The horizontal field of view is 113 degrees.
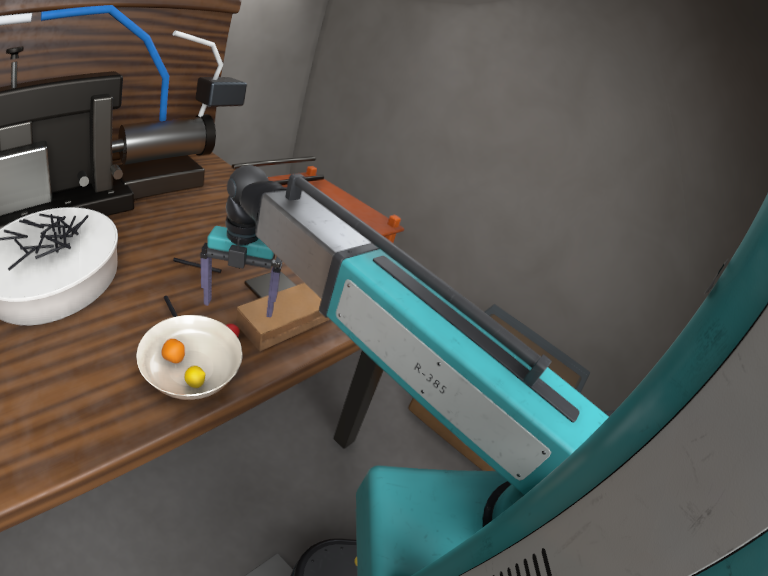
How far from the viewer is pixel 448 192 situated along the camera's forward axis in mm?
2388

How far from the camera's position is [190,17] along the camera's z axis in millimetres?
1275

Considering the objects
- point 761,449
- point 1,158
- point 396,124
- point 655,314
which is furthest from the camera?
point 396,124

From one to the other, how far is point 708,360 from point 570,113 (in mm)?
2092

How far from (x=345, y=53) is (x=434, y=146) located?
1.083 m

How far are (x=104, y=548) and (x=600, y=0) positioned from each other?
318.7 cm

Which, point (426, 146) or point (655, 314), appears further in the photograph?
point (426, 146)

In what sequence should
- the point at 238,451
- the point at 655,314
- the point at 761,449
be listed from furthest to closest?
the point at 655,314
the point at 238,451
the point at 761,449

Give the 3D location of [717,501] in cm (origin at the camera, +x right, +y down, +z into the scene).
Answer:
(10.2, 6.5, 7.4)

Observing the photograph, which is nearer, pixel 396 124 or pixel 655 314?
pixel 655 314

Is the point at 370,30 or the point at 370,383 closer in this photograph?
the point at 370,383

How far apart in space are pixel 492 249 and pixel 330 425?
1.407m

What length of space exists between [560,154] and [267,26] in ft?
7.221

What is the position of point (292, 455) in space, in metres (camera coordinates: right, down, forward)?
(-0.368, 0.675, 1.437)

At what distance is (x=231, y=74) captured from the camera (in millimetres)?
2356

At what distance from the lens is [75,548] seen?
2.651ft

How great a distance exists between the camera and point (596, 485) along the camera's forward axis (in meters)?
0.129

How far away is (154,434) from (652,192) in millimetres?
2162

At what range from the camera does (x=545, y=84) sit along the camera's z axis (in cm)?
177.5

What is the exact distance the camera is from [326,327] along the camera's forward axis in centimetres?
95.7

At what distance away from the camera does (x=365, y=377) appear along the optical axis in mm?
1282

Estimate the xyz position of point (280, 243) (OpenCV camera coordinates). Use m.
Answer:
(-0.148, -0.064, 0.542)

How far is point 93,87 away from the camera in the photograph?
0.866m
